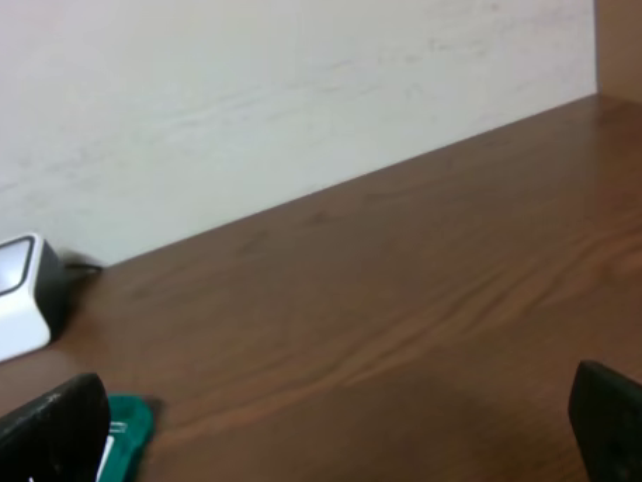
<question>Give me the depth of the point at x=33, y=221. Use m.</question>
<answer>0.553</answer>
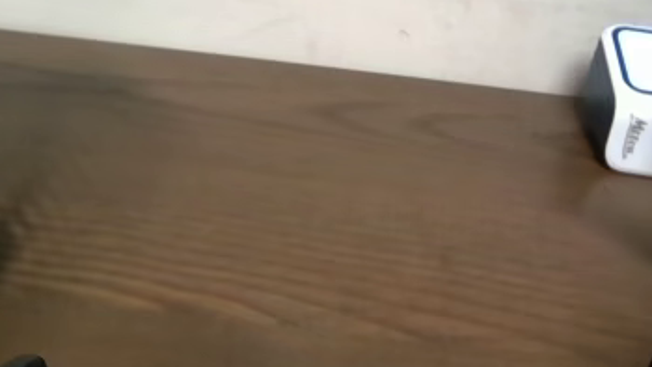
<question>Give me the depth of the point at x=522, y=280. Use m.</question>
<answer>0.365</answer>
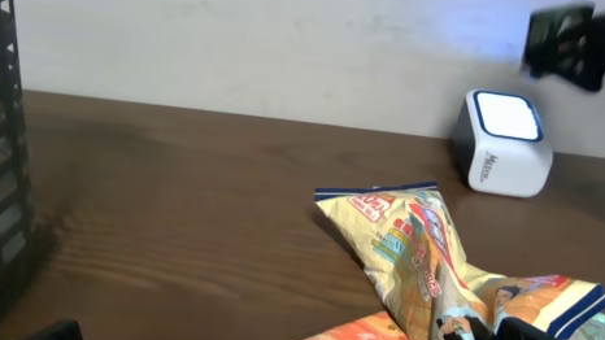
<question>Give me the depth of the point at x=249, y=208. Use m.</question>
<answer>0.411</answer>
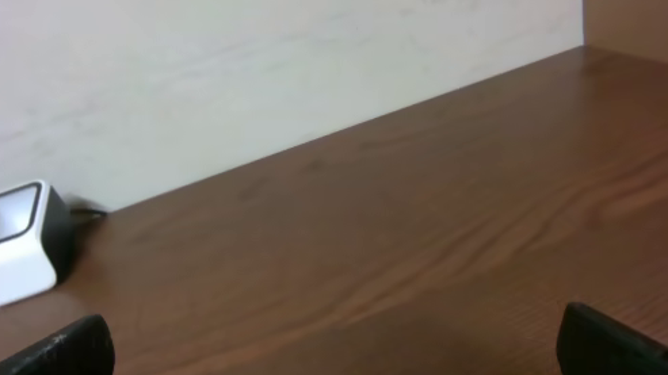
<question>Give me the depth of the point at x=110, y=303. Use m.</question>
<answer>0.421</answer>
